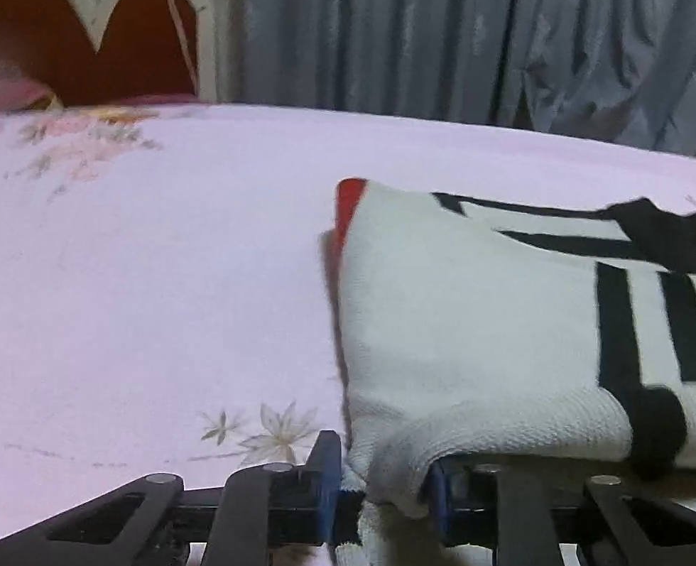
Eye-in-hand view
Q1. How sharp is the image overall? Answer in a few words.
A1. Slightly soft and grainy

Q2. How long would a straight line from the spot at (77, 33) to the spot at (380, 346) be?
A2. 1672 mm

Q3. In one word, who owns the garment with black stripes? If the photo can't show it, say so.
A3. Unknown

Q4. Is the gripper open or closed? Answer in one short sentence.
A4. The gripper is partly open, with fabric between its jaws.

